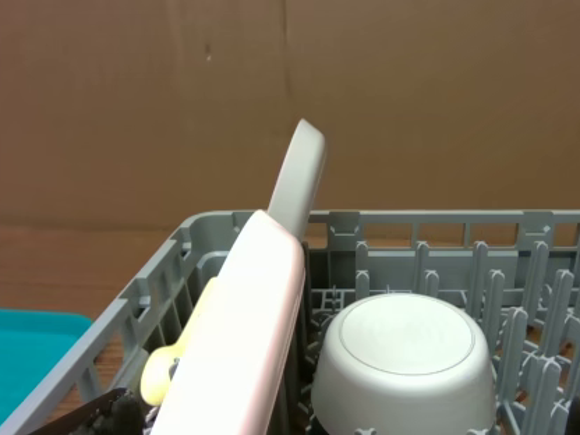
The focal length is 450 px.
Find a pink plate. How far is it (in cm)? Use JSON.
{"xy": [226, 377], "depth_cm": 10.8}
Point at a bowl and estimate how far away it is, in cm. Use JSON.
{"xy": [400, 371], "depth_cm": 24.2}
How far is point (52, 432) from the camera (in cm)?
7.1
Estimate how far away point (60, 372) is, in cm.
23.4
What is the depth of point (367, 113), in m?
0.57
